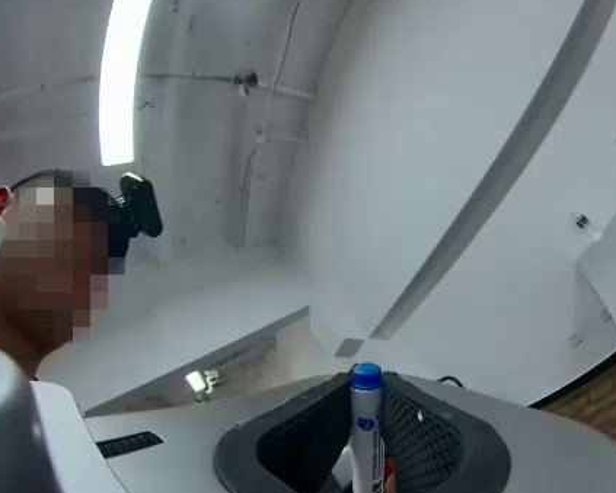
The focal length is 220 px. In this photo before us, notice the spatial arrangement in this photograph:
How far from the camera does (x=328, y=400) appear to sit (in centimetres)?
8.2

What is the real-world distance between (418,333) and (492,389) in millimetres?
713

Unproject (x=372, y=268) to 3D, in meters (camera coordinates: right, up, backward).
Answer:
(0.461, -0.157, -1.541)

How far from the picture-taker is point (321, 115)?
1.65 meters

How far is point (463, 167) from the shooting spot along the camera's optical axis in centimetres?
92.2

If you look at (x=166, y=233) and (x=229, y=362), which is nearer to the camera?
(x=166, y=233)

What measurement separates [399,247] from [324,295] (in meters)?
0.95

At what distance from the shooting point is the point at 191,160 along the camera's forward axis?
1.68 m

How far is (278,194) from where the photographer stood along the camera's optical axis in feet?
7.09

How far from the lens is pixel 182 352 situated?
1526 millimetres

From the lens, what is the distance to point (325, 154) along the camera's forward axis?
1.69 metres

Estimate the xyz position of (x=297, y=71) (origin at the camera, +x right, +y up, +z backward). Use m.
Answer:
(-0.133, 1.319, -1.476)

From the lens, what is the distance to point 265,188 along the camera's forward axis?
2.04 m

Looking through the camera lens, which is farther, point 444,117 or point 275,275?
point 275,275

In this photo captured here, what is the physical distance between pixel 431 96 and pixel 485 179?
556 mm

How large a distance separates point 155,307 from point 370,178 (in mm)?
1981

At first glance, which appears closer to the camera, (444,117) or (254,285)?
(444,117)

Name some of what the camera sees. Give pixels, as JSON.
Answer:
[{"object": "marker", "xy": [366, 473]}]
